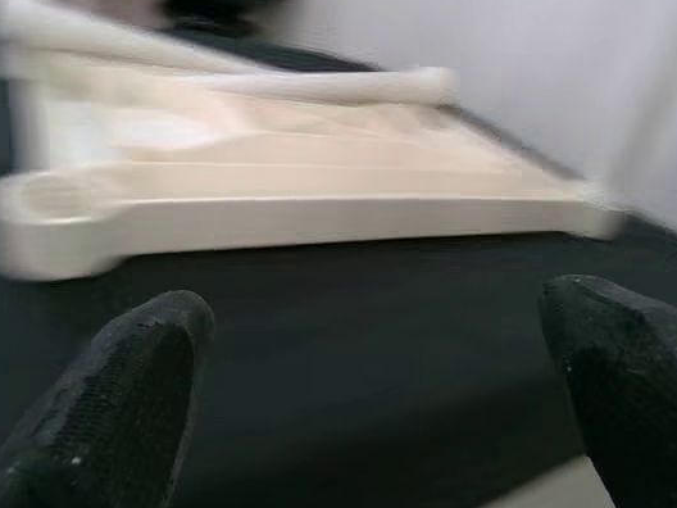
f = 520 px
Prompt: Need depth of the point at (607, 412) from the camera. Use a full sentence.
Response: The distance between the lens and the point at (607, 412) is 0.076 m.

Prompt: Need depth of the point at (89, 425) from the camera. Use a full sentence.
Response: The distance between the lens and the point at (89, 425) is 0.062 m.

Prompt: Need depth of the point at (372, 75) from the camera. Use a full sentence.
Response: The distance between the lens and the point at (372, 75) is 0.618 m.

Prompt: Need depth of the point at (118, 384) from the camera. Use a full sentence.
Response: The distance between the lens and the point at (118, 384) is 0.068 m.

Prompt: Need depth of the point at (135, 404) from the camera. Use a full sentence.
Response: The distance between the lens and the point at (135, 404) is 0.068 m.

